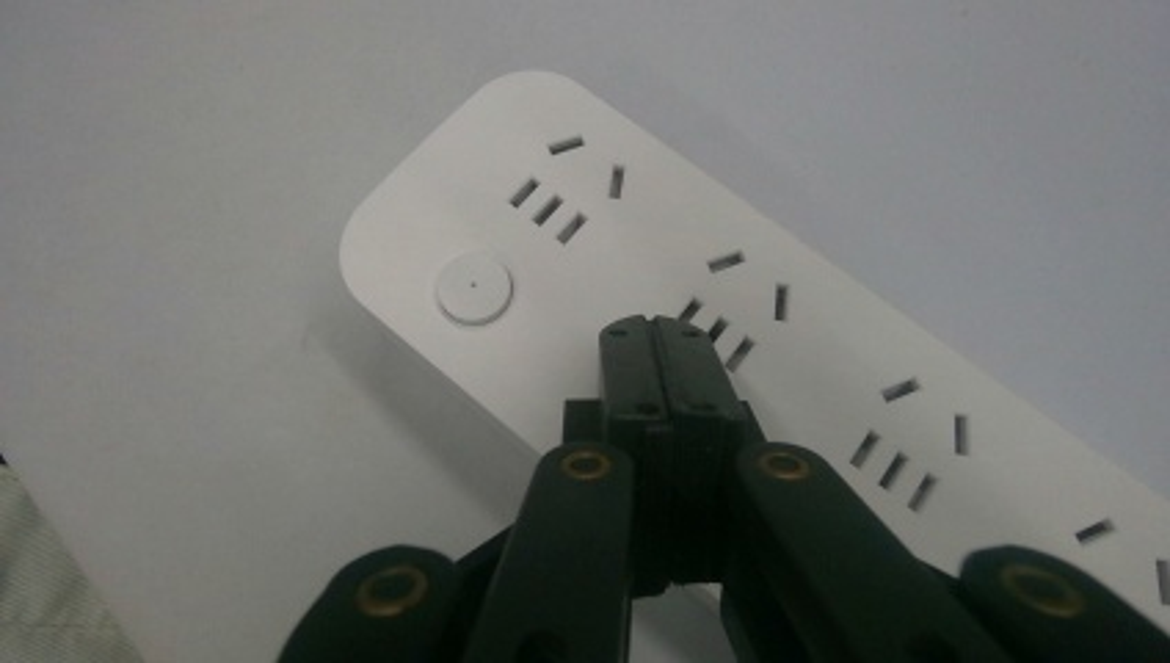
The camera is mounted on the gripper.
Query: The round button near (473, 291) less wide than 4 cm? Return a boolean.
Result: True
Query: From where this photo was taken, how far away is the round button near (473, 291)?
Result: About 11.7 cm.
